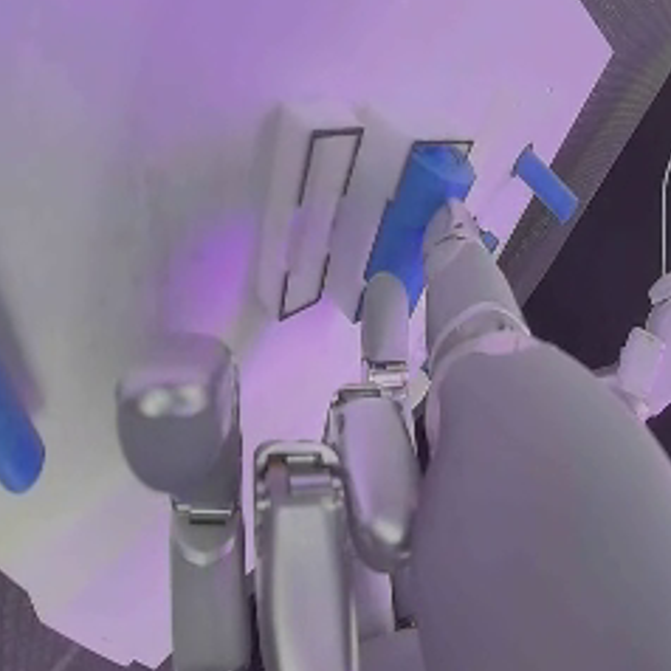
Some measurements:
Prompt: Looking at this photo, what's the depth of the spot at pixel column 145, row 243, in m?
Response: 0.091

Prompt: Looking at this photo, what's the depth of the spot at pixel column 241, row 272, in m?
Response: 0.121

Prompt: Looking at this photo, what's the depth of the spot at pixel column 438, row 142, in m?
Response: 0.117

Prompt: Looking at this photo, what's the depth of the spot at pixel column 238, row 241, in m?
Response: 0.113

